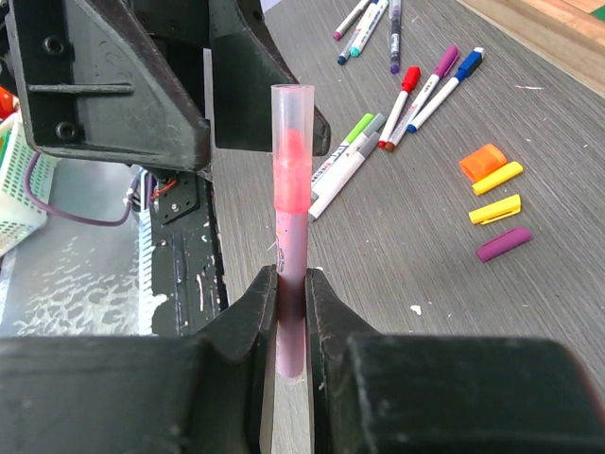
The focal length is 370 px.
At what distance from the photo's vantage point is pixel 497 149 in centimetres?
32.9

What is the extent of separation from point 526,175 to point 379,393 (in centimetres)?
35.3

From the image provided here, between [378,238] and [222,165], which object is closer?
[378,238]

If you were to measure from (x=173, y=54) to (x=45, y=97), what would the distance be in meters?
0.069

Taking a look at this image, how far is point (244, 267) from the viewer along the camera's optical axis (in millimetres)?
432

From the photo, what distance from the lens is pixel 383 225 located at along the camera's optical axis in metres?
0.368

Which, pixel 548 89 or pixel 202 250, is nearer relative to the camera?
pixel 548 89

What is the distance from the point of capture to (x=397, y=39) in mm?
453

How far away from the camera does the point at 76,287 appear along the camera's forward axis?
0.575 metres

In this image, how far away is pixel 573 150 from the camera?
1.020 ft

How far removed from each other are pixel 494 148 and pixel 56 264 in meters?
0.675

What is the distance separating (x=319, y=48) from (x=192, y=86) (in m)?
0.391

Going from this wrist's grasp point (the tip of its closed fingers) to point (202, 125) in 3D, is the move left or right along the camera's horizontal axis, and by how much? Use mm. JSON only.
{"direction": "left", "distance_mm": 25}

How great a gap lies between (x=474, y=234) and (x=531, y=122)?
0.397 feet

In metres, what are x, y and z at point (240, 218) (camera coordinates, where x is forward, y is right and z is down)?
(0.468, -0.071, -0.016)

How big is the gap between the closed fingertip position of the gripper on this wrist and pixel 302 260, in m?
0.022

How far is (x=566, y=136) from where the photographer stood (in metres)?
0.318

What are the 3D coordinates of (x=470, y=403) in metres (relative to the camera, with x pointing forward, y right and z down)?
(0.030, 0.014, 0.014)

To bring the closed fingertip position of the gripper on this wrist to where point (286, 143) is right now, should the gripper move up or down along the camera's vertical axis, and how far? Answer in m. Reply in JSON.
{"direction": "up", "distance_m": 0.044}

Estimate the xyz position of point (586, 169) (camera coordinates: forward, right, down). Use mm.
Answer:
(300, 237, -50)

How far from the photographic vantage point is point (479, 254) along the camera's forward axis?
0.306 m

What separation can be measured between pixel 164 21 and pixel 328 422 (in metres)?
0.180

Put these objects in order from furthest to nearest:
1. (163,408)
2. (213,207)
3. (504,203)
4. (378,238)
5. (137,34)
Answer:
(213,207)
(378,238)
(504,203)
(137,34)
(163,408)

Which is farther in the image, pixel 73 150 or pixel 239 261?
pixel 239 261

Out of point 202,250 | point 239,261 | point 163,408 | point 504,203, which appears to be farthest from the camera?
point 202,250

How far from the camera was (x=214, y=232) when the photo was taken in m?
0.490

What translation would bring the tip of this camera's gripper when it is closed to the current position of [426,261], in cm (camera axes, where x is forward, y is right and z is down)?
(18.3, 11.8, 0.9)
